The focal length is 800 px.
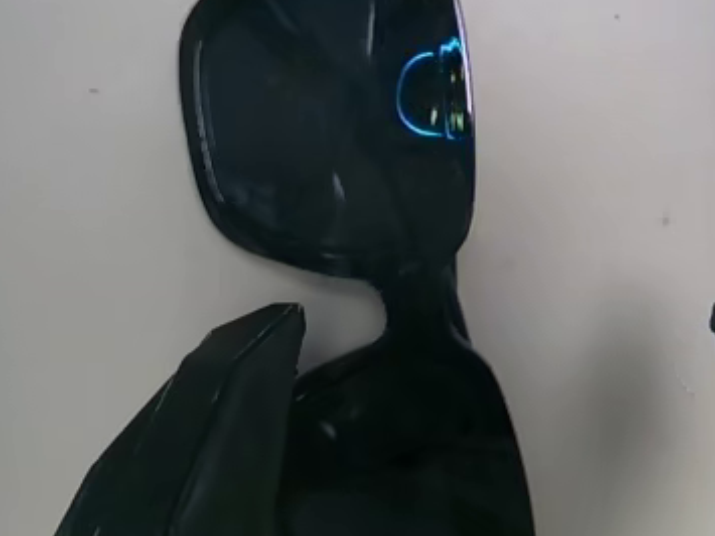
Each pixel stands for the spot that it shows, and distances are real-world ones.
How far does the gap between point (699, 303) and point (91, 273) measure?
0.136 metres

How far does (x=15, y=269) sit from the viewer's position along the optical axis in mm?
154

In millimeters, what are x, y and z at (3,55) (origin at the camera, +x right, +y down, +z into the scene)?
(-63, -38, 148)

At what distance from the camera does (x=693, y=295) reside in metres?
0.184

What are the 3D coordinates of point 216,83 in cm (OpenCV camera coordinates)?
(-2.6, -3.4, 14.9)

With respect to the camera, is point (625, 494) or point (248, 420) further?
point (625, 494)

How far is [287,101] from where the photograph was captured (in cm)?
14.9

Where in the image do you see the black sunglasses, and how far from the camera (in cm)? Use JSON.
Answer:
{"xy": [423, 303], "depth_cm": 15.0}

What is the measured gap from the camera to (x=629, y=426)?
0.611 ft

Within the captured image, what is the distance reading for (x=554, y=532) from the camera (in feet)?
0.613

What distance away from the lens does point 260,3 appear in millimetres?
147

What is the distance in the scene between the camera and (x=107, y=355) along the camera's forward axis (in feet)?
0.525

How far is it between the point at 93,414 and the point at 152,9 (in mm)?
79

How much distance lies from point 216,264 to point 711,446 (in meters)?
0.129

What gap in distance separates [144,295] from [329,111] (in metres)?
0.051

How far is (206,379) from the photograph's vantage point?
9.9 cm

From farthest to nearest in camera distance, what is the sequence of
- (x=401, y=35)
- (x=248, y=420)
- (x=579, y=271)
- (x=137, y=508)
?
1. (x=579, y=271)
2. (x=401, y=35)
3. (x=248, y=420)
4. (x=137, y=508)
